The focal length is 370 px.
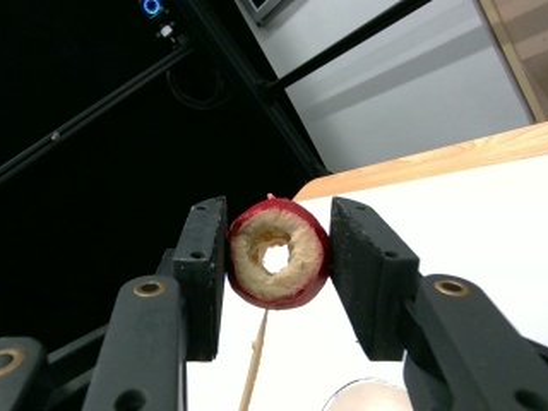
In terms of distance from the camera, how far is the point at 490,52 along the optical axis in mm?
1312

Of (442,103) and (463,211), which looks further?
(442,103)

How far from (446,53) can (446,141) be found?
343mm

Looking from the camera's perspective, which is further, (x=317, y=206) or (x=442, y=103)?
(x=442, y=103)

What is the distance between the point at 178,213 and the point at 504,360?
4.592 ft

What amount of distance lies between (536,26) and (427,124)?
1.487 feet

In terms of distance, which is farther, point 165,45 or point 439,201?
point 165,45

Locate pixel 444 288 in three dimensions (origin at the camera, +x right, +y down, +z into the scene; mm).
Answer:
(32, 16, 72)

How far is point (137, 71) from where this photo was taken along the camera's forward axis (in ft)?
4.356

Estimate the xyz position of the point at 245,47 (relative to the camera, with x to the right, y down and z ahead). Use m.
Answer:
(-0.118, -0.650, 1.518)

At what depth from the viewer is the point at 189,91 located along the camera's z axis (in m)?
1.460

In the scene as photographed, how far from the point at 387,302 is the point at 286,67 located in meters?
1.711

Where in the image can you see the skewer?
[254,360]

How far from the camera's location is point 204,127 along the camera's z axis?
1486 mm

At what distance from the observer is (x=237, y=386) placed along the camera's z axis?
328 millimetres

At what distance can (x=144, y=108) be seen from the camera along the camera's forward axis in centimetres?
134.2

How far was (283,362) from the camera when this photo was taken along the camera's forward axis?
12.53 inches

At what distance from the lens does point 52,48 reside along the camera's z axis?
45.27 inches
